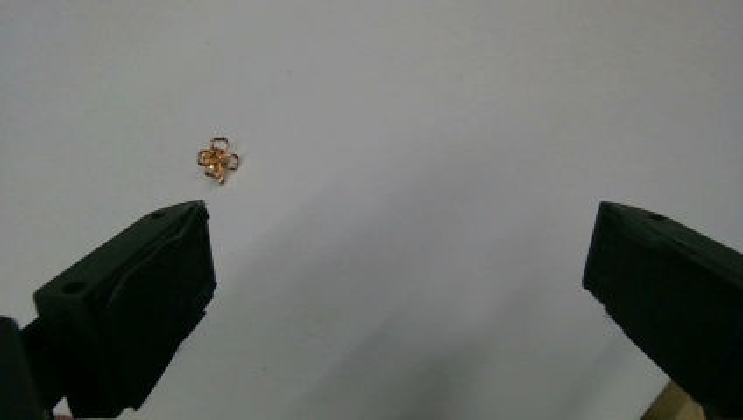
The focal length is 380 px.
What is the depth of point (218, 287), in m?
0.155
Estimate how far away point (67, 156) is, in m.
0.197
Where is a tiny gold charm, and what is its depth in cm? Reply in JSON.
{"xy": [218, 160], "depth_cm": 17.9}
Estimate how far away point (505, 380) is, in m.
0.130
